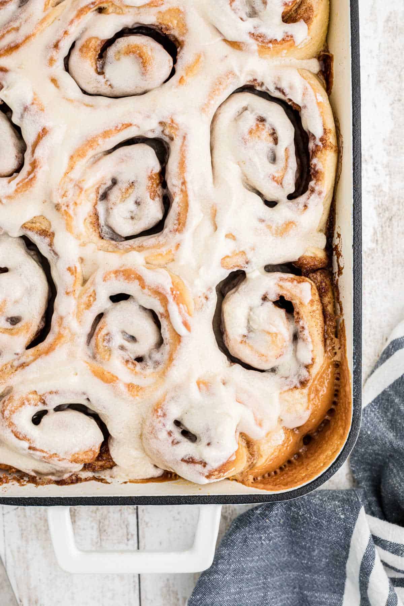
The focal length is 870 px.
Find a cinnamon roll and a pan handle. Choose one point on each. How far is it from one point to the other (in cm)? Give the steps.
Cinnamon roll: pixel (274, 171), depth ≈ 46.4 cm
Pan handle: pixel (135, 557), depth ≈ 50.7 cm
Gap across the image ≈ 23.1 cm
Depth gap = 50.7 - 46.4 = 4.3 cm
Distance = √(gap across the image² + depth gap²) = √(23.1² + 4.3²) = 23.5 cm
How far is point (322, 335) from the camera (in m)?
0.475
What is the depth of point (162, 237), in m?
0.467
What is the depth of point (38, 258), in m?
0.479
